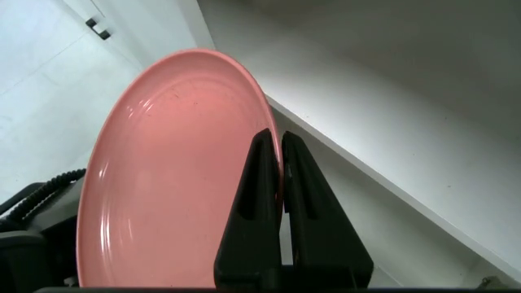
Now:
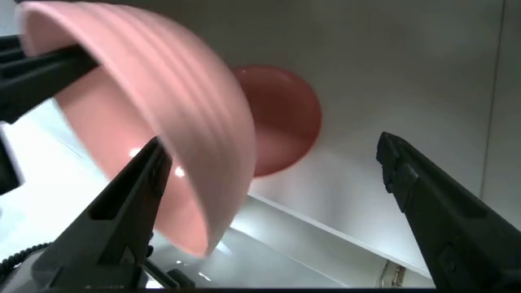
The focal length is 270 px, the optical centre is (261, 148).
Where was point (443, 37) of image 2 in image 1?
out of view
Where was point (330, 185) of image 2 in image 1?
[461, 159]
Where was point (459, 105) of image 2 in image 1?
out of view
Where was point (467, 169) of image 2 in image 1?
out of view
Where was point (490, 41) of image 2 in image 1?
out of view
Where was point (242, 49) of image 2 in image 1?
out of view
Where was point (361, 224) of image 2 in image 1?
[504, 223]
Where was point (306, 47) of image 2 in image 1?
out of view
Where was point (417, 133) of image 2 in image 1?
out of view
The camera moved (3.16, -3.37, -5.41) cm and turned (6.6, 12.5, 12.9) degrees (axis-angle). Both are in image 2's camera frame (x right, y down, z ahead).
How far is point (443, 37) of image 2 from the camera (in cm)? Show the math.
Match in image 1: out of view, so can't triangulate
Estimated depth ≈ 35.7 cm
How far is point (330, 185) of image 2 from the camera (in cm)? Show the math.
Match in image 1: (461, 159)
Lens distortion: small
With the camera's turn undone = (461, 159) rotated by (-6.6, -12.5, -12.9) degrees = (383, 153)
Disparity in x = 383 - 330 = 53 px
Pixels from centre = 383 - 261 = 122 px
Depth = (focal length × move right - pixels from centre × move ahead) / disparity = (270 × 3.16 - 122 × (-5.41)) / 53 = (853.2 - (-660.02)) / 53 = 1513.22 / 53 = 28.6 cm
